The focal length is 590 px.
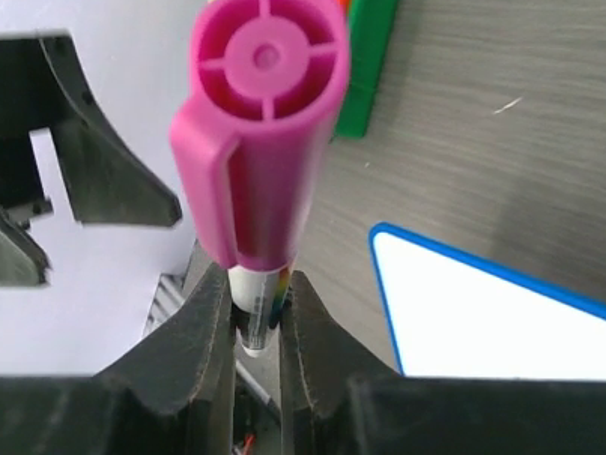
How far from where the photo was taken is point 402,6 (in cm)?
58.1

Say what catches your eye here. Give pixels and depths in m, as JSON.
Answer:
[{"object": "whiteboard", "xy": [539, 329], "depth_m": 0.297}]

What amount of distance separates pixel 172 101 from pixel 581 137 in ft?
1.88

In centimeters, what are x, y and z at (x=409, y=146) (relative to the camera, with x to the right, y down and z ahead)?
(9.9, -7.6, 55.4)

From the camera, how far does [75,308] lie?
87.6 centimetres

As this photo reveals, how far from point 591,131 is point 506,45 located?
0.11m

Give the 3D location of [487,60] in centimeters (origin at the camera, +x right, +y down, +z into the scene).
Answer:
(15.5, -14.0, 49.7)

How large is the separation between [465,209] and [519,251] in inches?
2.40

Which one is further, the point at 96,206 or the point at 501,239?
the point at 501,239

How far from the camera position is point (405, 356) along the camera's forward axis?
0.43 meters

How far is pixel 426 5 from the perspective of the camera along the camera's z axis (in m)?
0.56

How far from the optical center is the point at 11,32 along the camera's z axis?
0.69m

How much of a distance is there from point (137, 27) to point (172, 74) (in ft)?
0.26

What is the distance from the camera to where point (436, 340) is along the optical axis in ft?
1.24

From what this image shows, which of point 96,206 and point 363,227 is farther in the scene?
point 363,227

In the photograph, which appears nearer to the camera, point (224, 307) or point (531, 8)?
point (224, 307)

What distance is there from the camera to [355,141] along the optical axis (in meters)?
0.61

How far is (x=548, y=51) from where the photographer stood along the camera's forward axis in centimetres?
45.5
